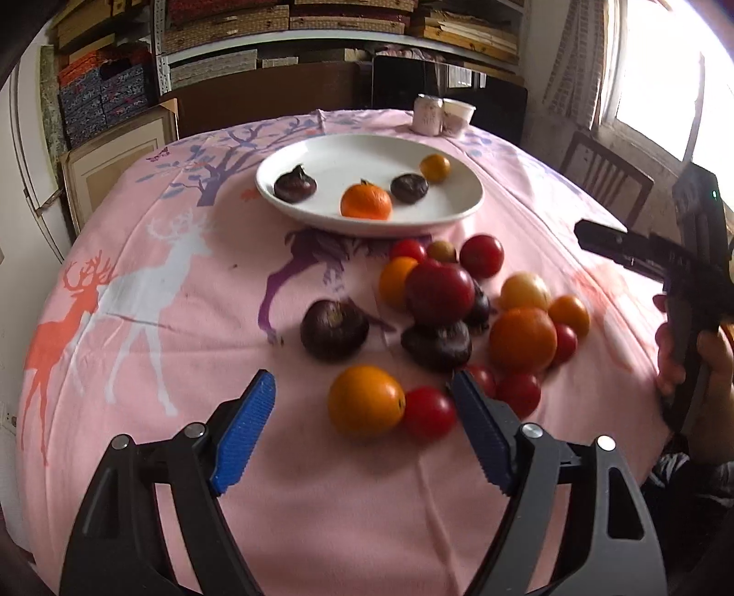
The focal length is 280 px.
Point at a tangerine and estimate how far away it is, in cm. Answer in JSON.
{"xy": [366, 201], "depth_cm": 22.5}
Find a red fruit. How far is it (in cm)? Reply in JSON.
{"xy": [429, 411], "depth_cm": 12.8}
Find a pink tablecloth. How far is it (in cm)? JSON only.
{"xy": [151, 321], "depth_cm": 17.5}
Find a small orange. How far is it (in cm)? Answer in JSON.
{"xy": [435, 168], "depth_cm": 31.2}
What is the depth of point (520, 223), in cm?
30.0
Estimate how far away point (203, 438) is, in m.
0.07
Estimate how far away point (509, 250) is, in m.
0.26
